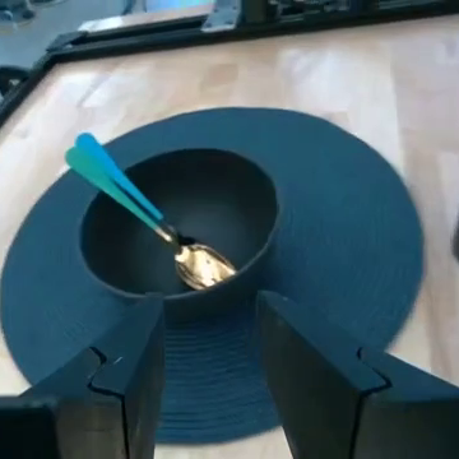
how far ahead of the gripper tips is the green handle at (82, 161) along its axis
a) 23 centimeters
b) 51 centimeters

a) 23 centimeters

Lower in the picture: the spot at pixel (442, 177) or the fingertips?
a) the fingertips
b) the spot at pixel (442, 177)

a) the fingertips

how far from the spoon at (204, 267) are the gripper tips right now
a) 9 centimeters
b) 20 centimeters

b) 20 centimeters

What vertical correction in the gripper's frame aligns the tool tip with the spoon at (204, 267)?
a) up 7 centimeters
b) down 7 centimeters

b) down 7 centimeters

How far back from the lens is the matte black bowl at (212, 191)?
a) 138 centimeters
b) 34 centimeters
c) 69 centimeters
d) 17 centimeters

b) 34 centimeters

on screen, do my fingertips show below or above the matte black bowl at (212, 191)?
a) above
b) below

b) below

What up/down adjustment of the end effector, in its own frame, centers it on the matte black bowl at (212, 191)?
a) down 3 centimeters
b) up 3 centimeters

a) down 3 centimeters

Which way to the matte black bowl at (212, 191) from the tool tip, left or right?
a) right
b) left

a) right

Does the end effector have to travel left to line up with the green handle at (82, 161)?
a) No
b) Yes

b) Yes

